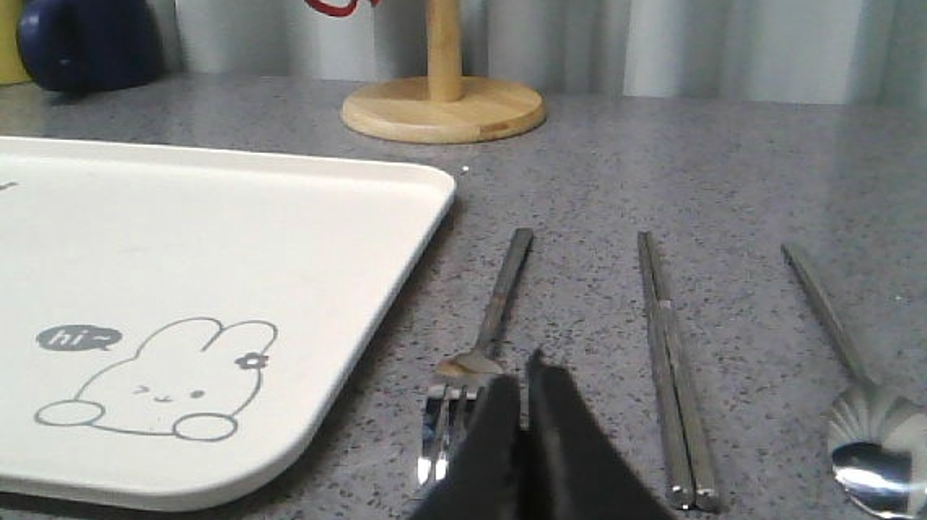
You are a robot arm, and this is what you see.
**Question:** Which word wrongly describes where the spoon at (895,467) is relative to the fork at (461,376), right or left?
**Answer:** Left

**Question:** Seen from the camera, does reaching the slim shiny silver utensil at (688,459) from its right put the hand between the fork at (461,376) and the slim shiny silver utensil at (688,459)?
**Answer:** No

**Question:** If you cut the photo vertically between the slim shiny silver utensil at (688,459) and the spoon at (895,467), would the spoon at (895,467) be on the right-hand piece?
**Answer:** Yes

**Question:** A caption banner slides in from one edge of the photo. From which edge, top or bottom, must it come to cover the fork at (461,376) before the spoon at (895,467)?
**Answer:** Top

